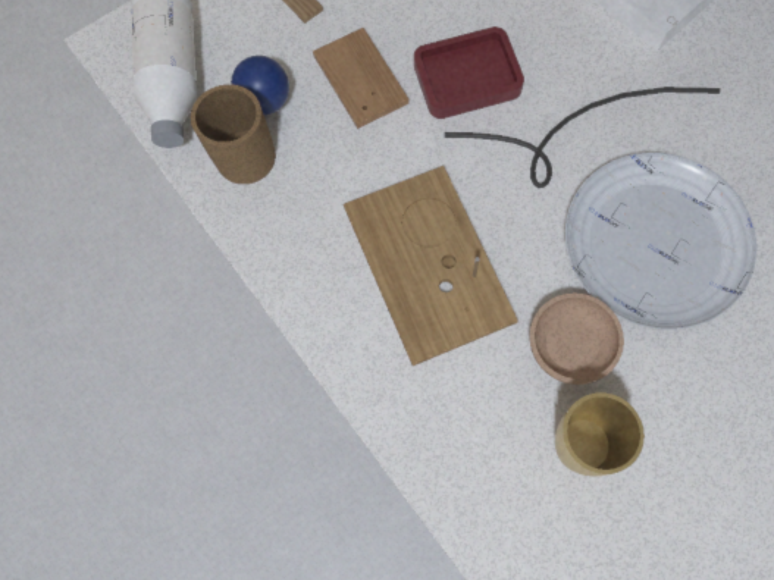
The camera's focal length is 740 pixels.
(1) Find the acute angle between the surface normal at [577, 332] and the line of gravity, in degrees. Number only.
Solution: 0
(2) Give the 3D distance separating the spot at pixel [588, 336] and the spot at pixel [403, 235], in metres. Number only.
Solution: 0.199
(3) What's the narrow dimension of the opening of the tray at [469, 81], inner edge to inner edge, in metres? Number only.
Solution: 0.063
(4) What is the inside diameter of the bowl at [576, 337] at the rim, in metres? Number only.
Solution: 0.075
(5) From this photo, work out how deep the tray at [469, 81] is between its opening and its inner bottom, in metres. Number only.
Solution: 0.011
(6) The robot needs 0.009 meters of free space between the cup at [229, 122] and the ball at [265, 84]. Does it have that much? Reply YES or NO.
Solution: NO
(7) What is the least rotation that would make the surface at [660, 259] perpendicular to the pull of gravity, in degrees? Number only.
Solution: 0
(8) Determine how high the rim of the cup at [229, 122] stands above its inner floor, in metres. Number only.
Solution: 0.072
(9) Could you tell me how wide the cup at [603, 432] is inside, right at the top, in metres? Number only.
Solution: 0.058
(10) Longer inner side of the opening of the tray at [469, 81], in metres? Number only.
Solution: 0.086
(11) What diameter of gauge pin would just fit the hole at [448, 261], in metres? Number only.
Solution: 0.014
